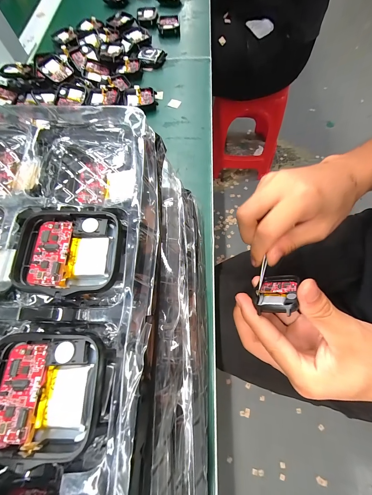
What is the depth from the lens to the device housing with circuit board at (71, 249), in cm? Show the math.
Edges: (14, 256), (119, 256)
True size across the view ≈ 4.8 cm
Size in the image = 119 - 14 = 105 px
Focal length ≈ 210 px
Depth = focal length * true size / size in the image = 210 * 4.8 / 105 = 9.6 cm
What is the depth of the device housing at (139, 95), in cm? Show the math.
Edges: (123, 94), (156, 99)
True size across the view ≈ 4.5 cm
Size in the image = sqrt((156 - 123)^2 + (99 - 94)^2) = 33 px
Depth = focal length * true size / size in the image = 210 * 4.5 / 33 = 28.6 cm
